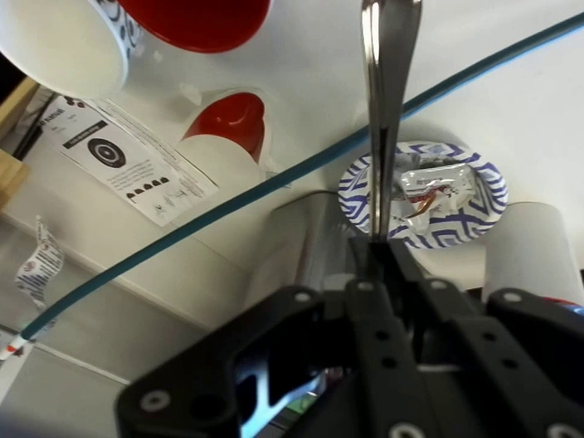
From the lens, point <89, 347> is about 50.5 centimetres away.
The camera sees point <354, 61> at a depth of 34.9 centimetres.
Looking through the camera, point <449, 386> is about 9.1 centimetres away.
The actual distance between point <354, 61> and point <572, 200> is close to 24.5 centimetres.
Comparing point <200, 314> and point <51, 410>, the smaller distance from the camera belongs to point <51, 410>.
